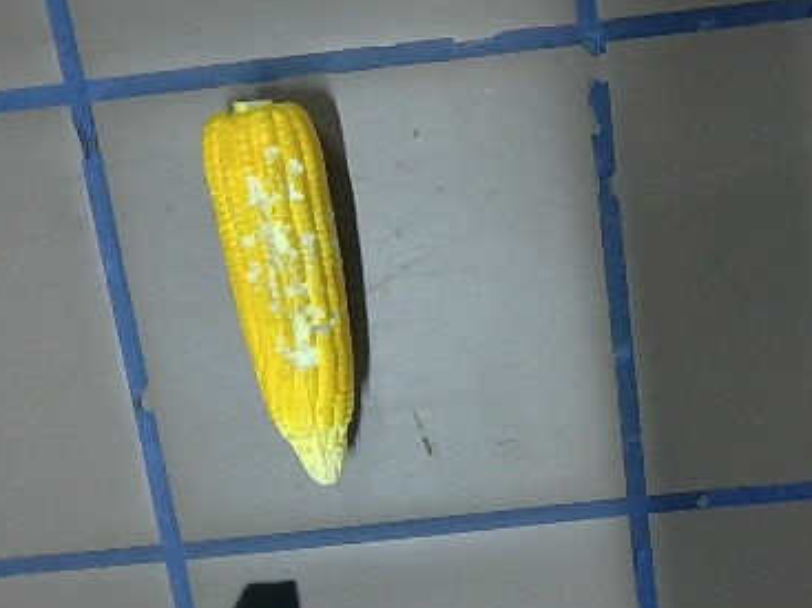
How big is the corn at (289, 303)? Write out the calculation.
Actual size ≈ 18.1 cm
Edges: (252, 101), (322, 482)
Size in the image = √((322 − 252)² + (482 − 101)²) = 387 px
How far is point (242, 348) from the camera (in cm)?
50.1
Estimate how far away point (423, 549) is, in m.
0.526
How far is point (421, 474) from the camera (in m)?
0.516
